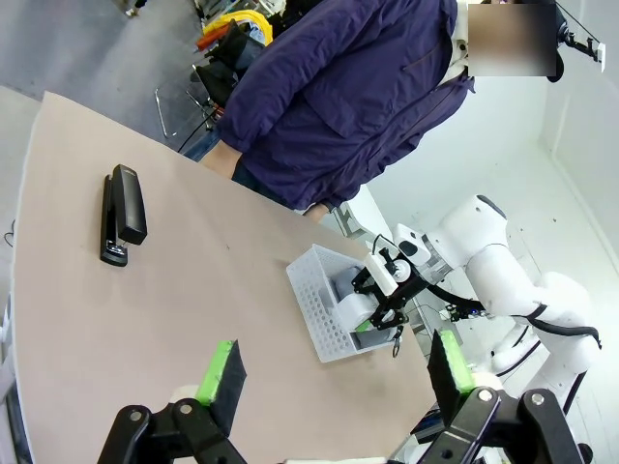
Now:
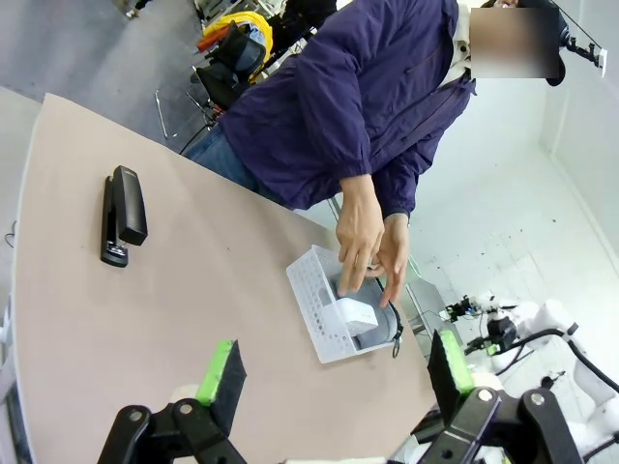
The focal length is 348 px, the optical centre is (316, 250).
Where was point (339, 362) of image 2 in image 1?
[340, 362]
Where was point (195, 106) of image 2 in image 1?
[195, 105]
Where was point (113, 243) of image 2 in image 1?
[113, 242]
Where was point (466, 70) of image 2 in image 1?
[465, 68]
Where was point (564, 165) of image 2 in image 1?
[564, 164]
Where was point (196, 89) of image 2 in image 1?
[196, 88]
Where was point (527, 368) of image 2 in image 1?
[528, 369]
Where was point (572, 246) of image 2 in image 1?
[572, 245]
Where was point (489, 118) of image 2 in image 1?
[489, 117]
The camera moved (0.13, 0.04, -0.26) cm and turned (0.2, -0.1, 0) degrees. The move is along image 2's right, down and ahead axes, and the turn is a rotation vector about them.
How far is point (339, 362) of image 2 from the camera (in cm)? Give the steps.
Same point in image 1: (340, 362)
Lens distortion: small
With the camera's turn undone = (340, 362) rotated by (-0.2, 0.1, 0) degrees = (341, 363)
Parallax in x = 341 − 339 = 2 px, too small to triangulate
Depth by eye ≈ 65.1 cm
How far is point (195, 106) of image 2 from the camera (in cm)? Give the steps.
Same point in image 1: (195, 105)
Lens distortion: too large to triangulate
Depth by eye ≈ 226.2 cm
